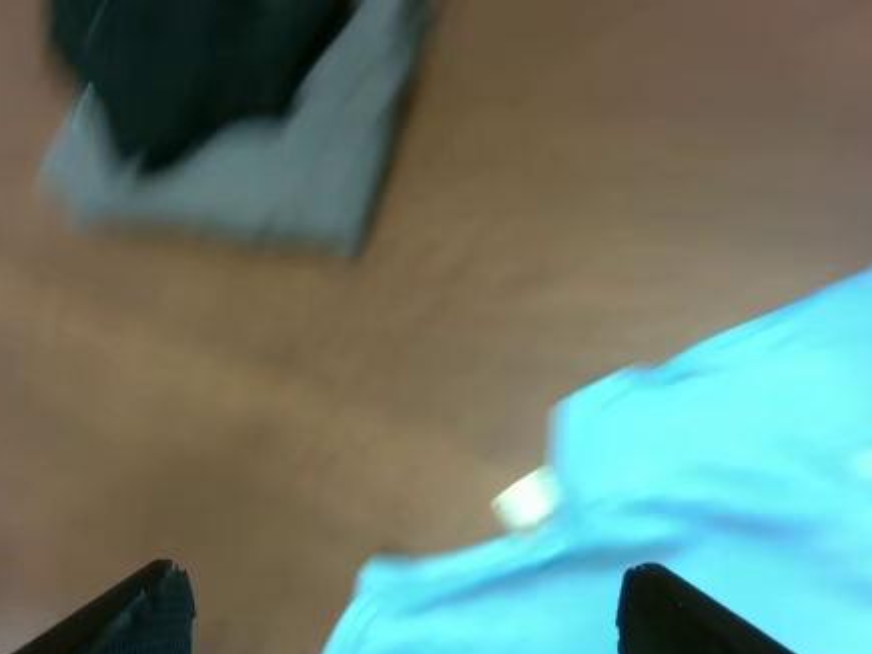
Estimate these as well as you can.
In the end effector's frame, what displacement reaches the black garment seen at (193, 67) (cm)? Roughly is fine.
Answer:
15cm left / 7cm up / 41cm forward
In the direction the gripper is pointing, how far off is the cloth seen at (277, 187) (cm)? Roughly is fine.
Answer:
around 39cm
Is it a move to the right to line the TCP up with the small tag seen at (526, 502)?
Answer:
yep
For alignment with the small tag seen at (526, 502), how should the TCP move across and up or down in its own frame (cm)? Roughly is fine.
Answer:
7cm right / 17cm down
